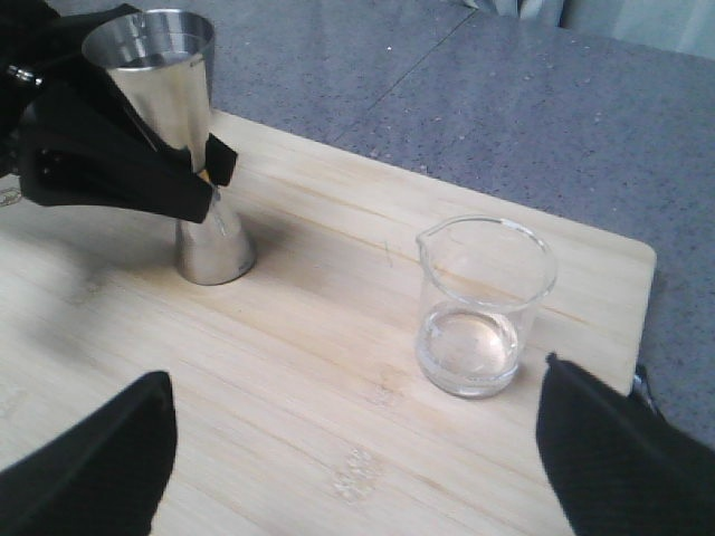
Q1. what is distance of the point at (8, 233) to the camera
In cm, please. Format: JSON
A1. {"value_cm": 29}

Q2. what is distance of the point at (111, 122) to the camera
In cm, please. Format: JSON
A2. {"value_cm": 22}

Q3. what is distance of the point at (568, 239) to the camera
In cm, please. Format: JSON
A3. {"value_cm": 30}

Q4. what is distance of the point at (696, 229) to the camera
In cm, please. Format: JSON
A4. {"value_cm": 33}

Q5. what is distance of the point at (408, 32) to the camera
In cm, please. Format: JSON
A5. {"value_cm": 53}

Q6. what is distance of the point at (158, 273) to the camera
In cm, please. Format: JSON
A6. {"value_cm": 27}

